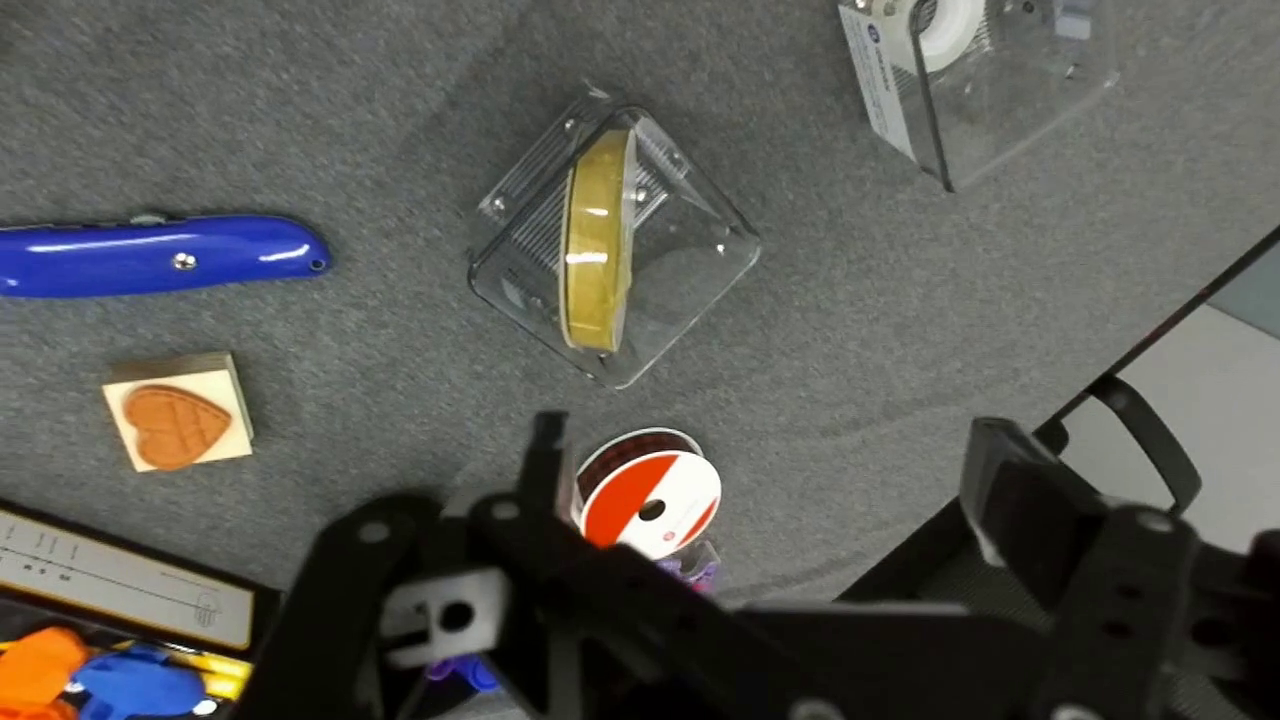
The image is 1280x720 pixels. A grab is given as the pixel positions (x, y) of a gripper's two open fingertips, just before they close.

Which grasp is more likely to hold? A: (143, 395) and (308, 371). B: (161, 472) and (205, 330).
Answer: B

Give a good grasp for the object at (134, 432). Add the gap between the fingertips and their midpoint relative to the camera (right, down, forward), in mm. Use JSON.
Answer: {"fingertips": [[100, 417], [268, 393]], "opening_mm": 74, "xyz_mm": [-226, 21, 367]}

